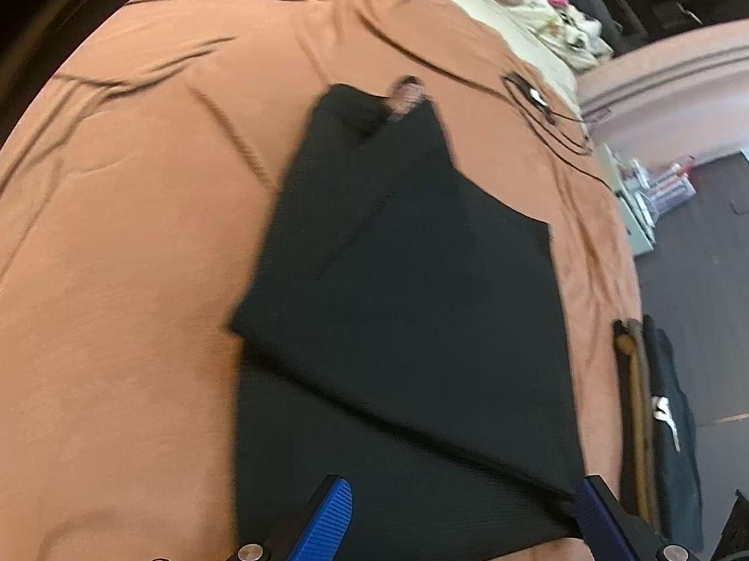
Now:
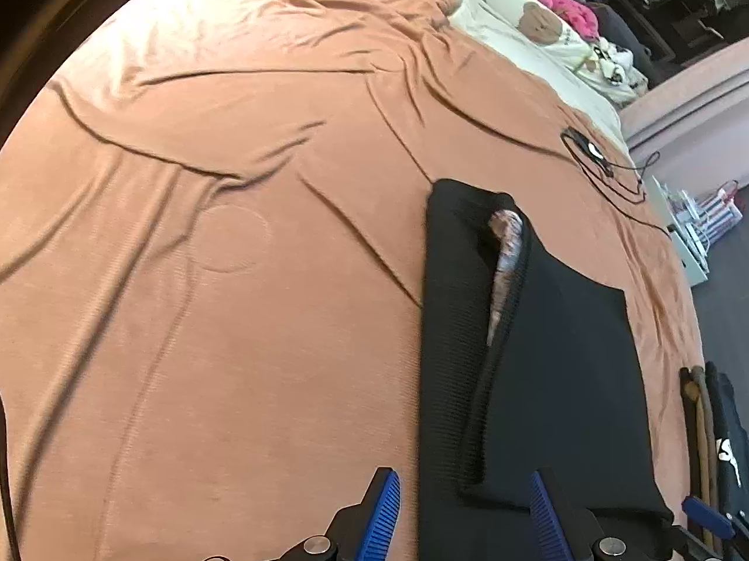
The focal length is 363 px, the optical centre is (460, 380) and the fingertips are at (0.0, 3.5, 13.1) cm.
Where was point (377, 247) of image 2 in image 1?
[249, 146]
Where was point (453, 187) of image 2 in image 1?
[350, 93]
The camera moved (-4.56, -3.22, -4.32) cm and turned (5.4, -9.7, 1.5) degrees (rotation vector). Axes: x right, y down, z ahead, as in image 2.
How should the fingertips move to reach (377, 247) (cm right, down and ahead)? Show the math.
Match in image 1: (249, 146)
Lens distortion: too large to triangulate
Estimated depth ≈ 23.0 cm
Right of the camera ≈ -5.6 cm
Down from the camera ≈ -9.0 cm
Offset = (right, down, depth) - fingertips = (-5.6, -9.0, 23.0) - (0.0, 3.5, 13.1) = (-5.6, -12.5, 9.9) cm
Between the fingers? no
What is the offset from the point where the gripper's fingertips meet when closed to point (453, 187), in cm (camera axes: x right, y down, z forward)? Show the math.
Match in image 1: (350, 93)
Lens distortion: too large to triangulate
Estimated depth ≈ 28.0 cm
Right of the camera ≈ -0.6 cm
Down from the camera ≈ -16.6 cm
Offset = (right, down, depth) - fingertips = (-0.6, -16.6, 28.0) - (0.0, 3.5, 13.1) = (-0.6, -20.1, 14.9) cm
Between the fingers? no
